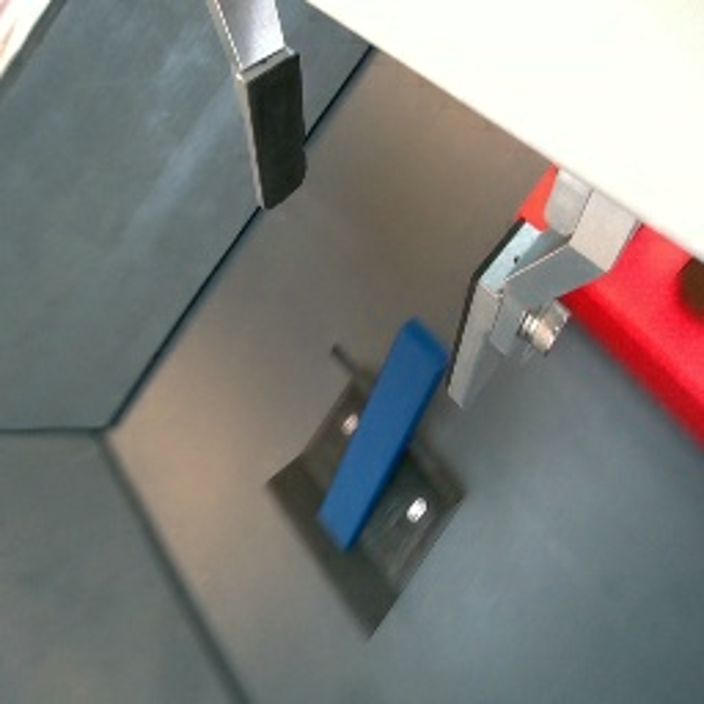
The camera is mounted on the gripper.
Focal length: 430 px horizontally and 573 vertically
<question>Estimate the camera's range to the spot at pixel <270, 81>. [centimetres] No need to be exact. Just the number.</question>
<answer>14</answer>
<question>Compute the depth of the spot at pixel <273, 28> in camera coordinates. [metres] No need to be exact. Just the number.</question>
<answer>0.14</answer>
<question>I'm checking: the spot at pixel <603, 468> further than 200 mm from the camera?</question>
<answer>yes</answer>
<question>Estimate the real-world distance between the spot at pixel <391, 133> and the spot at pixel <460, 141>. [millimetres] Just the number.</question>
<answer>66</answer>
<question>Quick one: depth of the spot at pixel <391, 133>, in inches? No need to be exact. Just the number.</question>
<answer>16</answer>
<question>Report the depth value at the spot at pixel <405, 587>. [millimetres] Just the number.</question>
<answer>342</answer>
